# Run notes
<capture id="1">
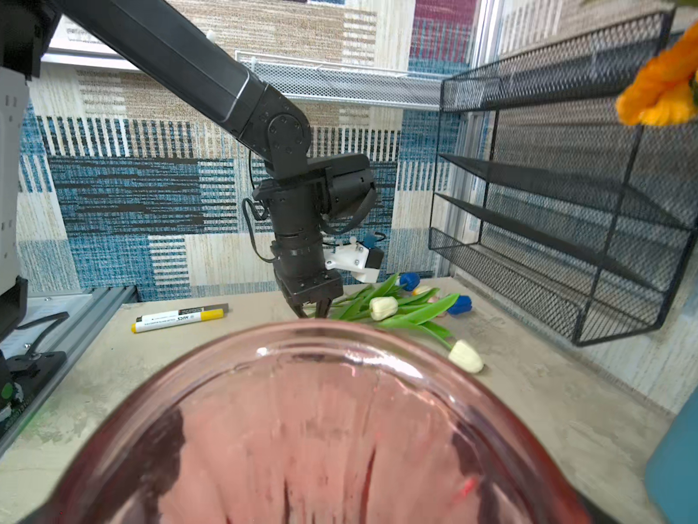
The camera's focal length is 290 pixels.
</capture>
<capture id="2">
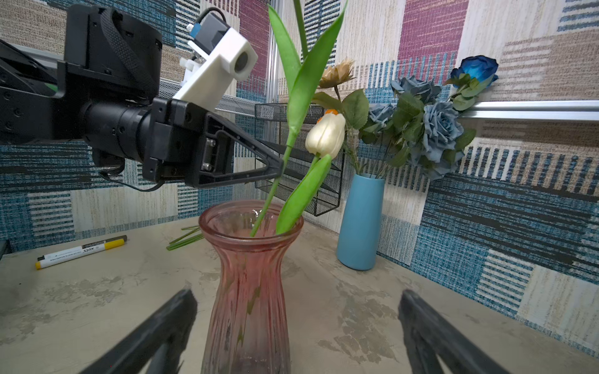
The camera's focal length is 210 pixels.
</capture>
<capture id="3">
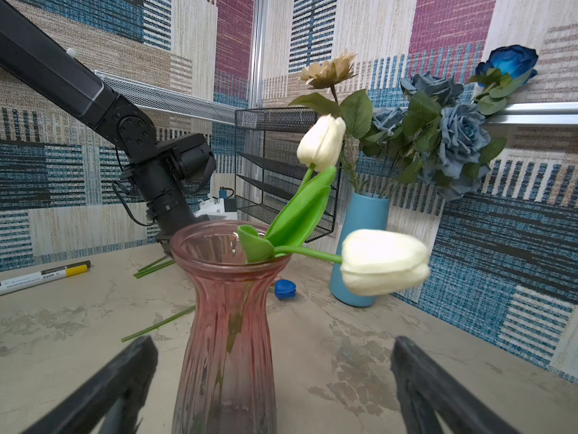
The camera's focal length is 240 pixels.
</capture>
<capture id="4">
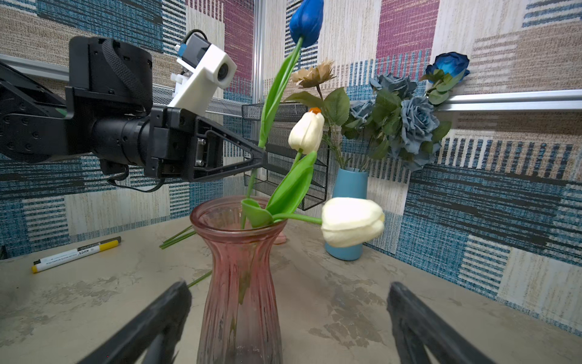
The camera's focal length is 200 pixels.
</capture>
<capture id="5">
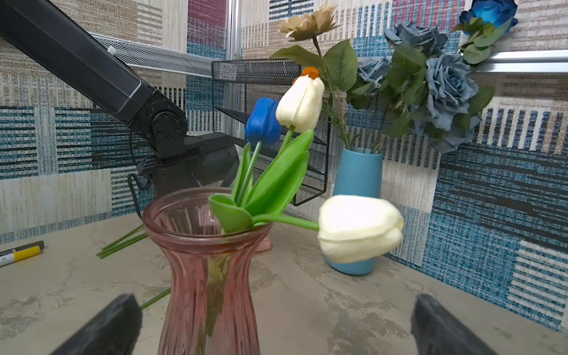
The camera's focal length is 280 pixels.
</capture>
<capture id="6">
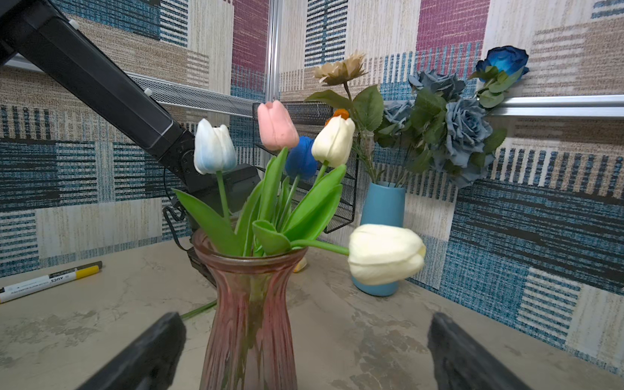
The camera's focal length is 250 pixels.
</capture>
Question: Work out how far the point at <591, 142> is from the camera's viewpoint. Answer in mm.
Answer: About 429 millimetres

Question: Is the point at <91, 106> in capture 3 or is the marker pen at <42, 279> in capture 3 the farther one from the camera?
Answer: The marker pen at <42, 279> in capture 3

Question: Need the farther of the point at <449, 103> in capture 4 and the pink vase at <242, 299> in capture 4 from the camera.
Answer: The point at <449, 103> in capture 4

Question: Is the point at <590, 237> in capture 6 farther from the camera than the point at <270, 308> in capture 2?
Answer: Yes

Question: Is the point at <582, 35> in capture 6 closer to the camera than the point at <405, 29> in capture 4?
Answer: Yes

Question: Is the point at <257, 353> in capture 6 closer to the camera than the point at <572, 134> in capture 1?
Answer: Yes

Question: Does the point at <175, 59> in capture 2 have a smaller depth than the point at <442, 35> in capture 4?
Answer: No

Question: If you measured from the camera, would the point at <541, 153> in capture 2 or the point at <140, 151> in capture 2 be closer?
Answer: The point at <140, 151> in capture 2

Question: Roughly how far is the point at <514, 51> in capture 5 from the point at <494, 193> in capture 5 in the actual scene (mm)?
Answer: About 229 millimetres

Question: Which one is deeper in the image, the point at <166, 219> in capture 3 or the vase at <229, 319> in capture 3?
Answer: The point at <166, 219> in capture 3

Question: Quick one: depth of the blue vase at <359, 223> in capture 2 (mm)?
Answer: About 497 millimetres

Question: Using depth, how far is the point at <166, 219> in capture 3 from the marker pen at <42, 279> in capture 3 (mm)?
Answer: About 327 millimetres

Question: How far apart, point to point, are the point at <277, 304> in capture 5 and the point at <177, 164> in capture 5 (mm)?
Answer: About 255 millimetres

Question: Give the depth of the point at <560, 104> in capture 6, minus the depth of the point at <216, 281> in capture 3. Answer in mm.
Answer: 242 millimetres

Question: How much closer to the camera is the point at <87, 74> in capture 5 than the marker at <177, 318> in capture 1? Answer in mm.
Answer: 173 millimetres

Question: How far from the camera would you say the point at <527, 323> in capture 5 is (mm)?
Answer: About 476 millimetres

